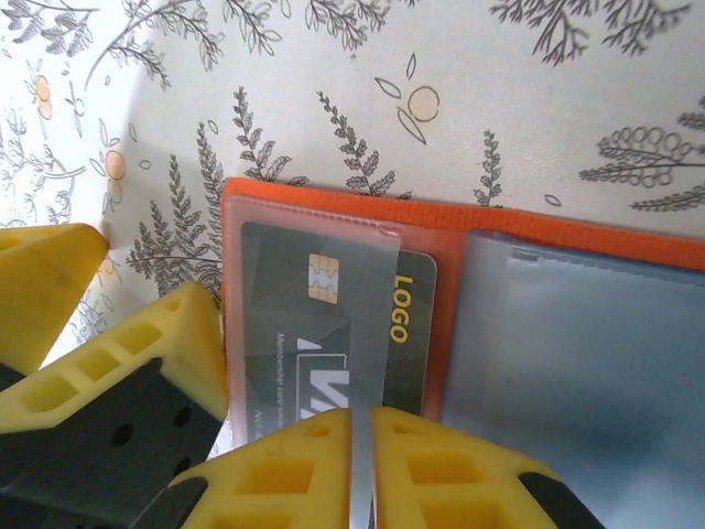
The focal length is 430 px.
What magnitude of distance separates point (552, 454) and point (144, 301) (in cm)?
15.0

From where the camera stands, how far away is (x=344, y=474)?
0.07 meters

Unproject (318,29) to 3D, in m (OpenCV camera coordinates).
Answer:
(-0.009, -0.057, 0.103)

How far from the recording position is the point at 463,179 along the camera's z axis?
91mm

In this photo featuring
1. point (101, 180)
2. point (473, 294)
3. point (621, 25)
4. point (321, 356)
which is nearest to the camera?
point (621, 25)

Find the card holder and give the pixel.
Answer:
(332,197)

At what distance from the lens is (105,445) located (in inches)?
3.78

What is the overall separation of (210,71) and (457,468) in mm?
121

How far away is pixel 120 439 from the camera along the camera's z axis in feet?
0.33

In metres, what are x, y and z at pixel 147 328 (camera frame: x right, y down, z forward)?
(-0.059, 0.018, 0.120)

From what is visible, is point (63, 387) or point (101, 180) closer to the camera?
point (63, 387)

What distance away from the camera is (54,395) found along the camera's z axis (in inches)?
4.05

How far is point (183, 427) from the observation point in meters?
0.12

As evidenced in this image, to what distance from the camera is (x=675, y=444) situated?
0.08m

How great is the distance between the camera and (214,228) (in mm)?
138

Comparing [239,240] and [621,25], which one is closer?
[621,25]

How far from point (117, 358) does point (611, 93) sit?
12.3 centimetres

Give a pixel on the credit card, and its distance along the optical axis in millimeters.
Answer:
(321, 332), 118 millimeters

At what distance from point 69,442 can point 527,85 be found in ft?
0.38
